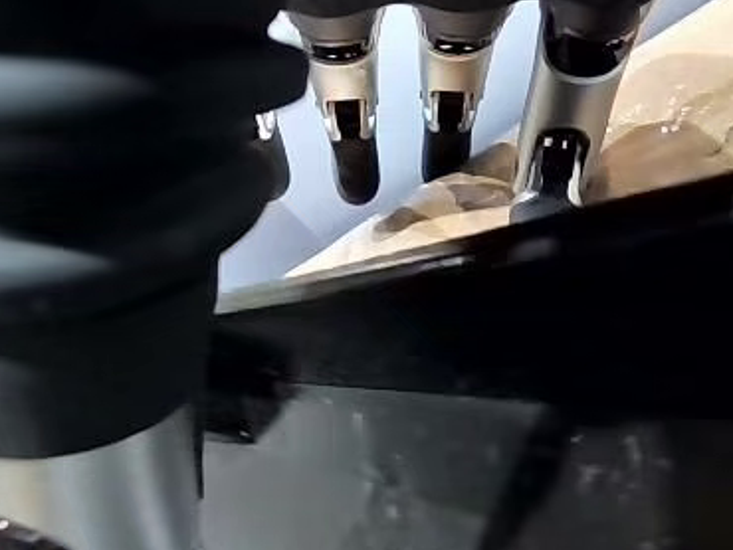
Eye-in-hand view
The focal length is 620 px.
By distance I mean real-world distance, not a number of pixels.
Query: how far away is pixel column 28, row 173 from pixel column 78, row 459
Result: 3.5 cm
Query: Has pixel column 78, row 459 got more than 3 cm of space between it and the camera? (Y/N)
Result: Y
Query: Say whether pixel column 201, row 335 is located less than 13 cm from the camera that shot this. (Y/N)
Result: Y
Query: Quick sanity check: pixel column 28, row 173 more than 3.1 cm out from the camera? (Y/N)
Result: Y
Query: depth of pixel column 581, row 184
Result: 13.5 cm
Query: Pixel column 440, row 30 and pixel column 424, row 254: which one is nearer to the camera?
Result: Pixel column 424, row 254
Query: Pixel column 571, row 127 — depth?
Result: 12.7 cm
